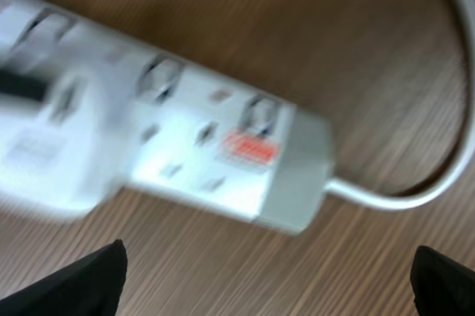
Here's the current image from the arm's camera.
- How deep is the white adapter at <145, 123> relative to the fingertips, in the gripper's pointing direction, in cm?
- 5.7 centimeters
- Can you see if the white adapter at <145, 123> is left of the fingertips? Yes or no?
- yes
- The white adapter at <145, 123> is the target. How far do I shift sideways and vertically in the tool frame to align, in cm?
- left: 5.7 centimeters, up: 2.6 centimeters
